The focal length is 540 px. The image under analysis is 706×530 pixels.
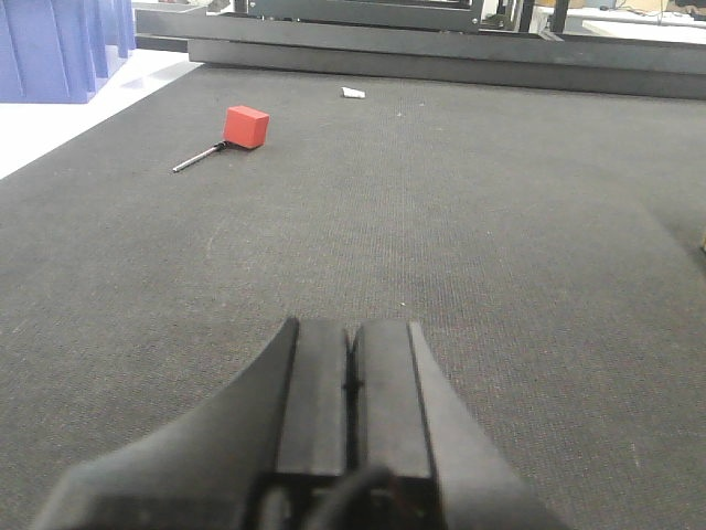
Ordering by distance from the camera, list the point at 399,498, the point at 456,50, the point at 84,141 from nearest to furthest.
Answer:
1. the point at 399,498
2. the point at 84,141
3. the point at 456,50

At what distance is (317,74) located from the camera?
103.2 cm

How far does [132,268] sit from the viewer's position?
368 millimetres

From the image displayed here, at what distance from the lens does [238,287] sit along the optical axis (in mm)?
359

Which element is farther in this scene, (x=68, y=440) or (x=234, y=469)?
(x=68, y=440)

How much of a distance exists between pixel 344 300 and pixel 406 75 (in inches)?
29.64

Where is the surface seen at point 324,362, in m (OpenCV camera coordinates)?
(-0.003, 0.022, 0.097)

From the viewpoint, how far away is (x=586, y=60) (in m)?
1.015

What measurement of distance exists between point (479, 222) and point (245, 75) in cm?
67.1

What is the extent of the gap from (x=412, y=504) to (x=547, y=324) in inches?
11.82

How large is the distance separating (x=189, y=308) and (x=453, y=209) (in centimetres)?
25.6

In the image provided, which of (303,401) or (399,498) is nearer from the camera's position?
(399,498)

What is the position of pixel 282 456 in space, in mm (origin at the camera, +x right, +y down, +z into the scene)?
(-7, 28, 71)

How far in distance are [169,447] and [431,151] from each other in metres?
0.594

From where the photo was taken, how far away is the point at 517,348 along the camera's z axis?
0.319 meters

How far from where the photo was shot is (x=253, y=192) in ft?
1.638

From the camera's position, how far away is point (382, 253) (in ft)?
1.380

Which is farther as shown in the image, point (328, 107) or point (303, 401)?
point (328, 107)

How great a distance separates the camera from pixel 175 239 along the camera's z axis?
0.411 meters

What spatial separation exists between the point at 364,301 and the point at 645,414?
0.169 m

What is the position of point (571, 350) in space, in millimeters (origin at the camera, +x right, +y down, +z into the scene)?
(136, 64, 321)

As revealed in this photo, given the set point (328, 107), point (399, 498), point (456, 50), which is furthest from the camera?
point (456, 50)

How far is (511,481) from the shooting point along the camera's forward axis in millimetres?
68
